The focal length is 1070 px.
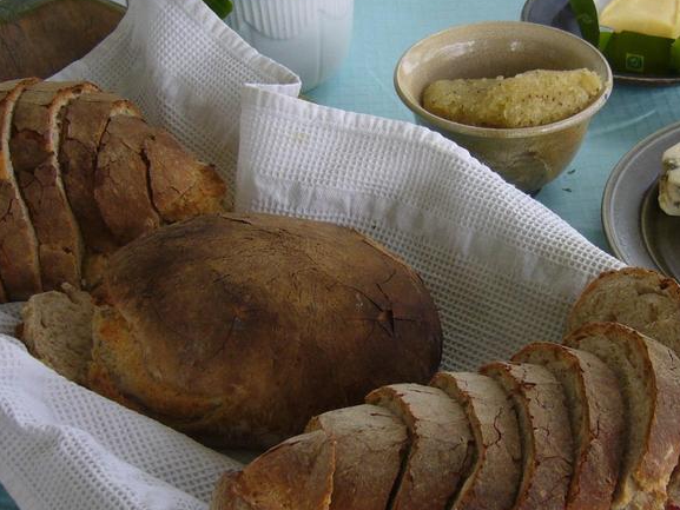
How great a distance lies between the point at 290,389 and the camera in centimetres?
78

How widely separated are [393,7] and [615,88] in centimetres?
35

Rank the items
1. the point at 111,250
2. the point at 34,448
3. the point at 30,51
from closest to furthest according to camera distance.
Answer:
the point at 34,448 → the point at 111,250 → the point at 30,51

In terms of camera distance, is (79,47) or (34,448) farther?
(79,47)

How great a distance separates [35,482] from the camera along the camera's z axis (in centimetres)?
72

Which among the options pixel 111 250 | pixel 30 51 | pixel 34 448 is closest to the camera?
pixel 34 448

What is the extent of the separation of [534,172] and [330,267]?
1.05 ft

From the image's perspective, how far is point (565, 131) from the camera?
3.32ft

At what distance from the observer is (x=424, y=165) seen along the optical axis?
3.14ft

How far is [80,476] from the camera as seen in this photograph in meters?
0.71

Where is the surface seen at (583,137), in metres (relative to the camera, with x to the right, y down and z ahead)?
(0.25, -0.12, 1.08)

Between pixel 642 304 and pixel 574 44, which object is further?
pixel 574 44

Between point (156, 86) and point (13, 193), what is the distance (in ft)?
0.77

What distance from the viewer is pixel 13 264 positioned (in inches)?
36.7

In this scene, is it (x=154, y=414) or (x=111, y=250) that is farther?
(x=111, y=250)

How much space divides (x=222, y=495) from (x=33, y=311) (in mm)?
292

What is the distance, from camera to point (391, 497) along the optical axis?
0.64m

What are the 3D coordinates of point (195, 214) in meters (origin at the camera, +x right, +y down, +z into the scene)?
(-0.13, -0.04, 0.96)

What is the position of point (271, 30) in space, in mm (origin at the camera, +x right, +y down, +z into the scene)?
(-75, -248, 1186)

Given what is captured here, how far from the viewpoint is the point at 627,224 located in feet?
3.34

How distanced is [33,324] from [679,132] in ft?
2.20

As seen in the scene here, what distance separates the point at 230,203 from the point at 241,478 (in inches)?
16.3

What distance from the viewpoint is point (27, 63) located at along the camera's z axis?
1243mm
